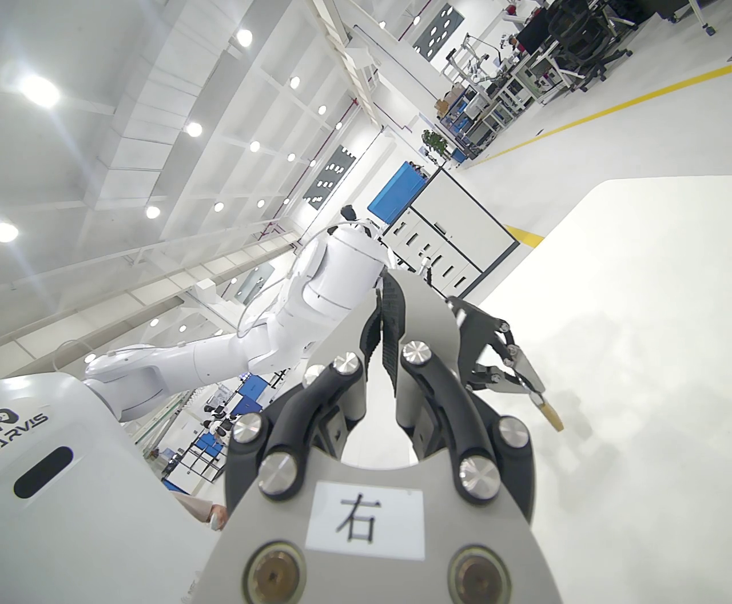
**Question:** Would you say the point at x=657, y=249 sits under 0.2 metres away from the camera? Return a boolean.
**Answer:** false

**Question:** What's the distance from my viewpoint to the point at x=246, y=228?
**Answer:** approx. 6.13 metres

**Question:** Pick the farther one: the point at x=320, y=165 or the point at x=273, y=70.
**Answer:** the point at x=320, y=165

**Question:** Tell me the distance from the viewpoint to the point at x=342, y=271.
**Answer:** approx. 0.31 metres

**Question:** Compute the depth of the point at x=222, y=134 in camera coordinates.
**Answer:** approx. 3.91 metres

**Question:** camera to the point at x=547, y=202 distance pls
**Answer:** approx. 2.33 metres

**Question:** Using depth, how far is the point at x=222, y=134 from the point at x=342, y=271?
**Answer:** approx. 4.81 metres

